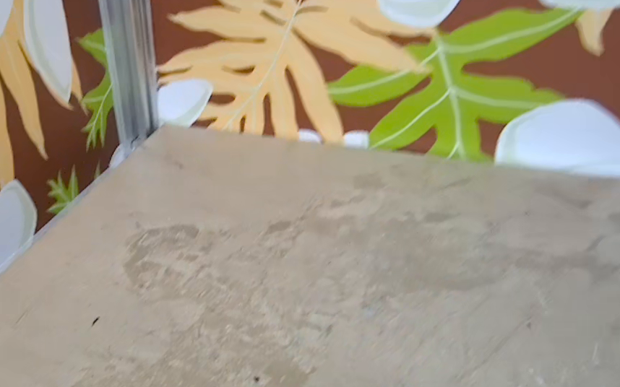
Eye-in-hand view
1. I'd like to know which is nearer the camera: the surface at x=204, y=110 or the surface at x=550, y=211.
the surface at x=550, y=211
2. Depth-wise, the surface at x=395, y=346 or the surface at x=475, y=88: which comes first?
the surface at x=395, y=346
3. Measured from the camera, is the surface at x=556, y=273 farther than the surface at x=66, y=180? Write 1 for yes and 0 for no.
0
